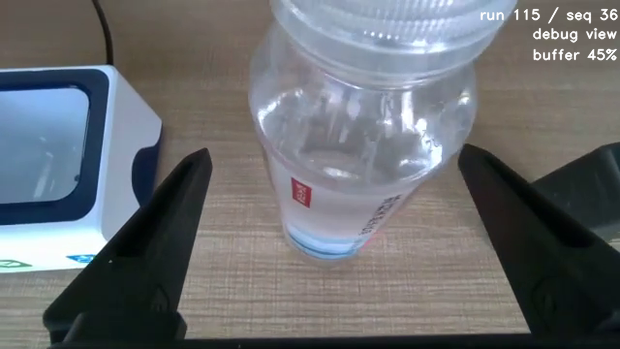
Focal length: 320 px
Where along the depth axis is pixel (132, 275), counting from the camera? roughly 6.9 cm
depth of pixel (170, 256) roughly 8.3 cm
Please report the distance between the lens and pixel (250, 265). roughly 20.9 cm
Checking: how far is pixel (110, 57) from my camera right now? roughly 27.6 cm
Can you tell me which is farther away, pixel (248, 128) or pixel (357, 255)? pixel (248, 128)
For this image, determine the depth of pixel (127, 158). roughly 18.9 cm
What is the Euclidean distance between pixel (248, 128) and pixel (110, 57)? roughly 14.3 cm
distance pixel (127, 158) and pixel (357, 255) roughly 15.7 cm
